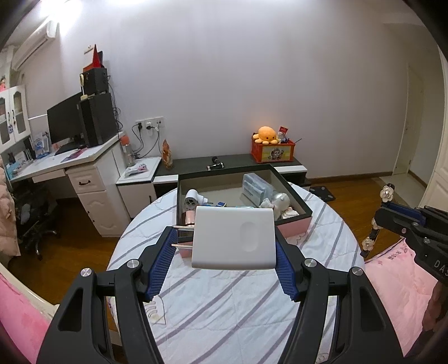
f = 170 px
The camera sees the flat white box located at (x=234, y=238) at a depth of 9.6 cm.
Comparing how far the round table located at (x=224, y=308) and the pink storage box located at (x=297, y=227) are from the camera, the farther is the pink storage box.
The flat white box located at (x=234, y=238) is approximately 4.8 cm in width.
